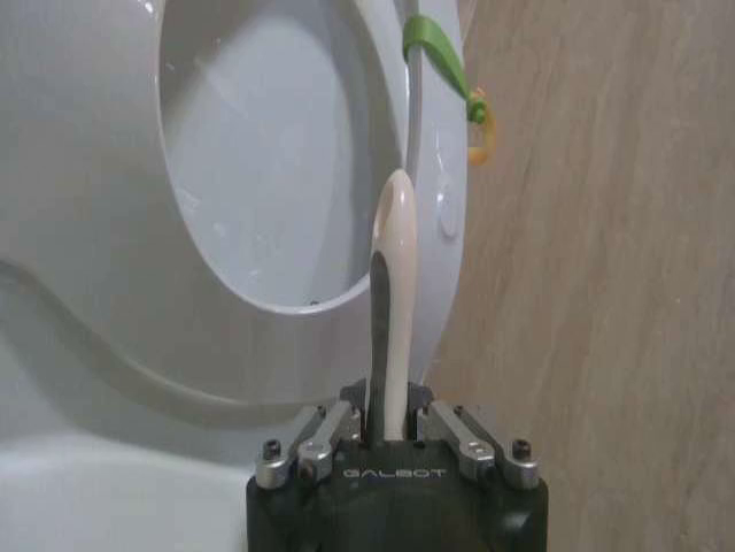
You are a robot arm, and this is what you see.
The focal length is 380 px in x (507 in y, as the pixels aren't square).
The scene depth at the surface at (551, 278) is 634 mm.
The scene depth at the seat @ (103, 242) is 209 mm.
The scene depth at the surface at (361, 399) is 172 mm.
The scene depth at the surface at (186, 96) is 305 mm.
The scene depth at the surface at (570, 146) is 686 mm.
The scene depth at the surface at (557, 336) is 600 mm.
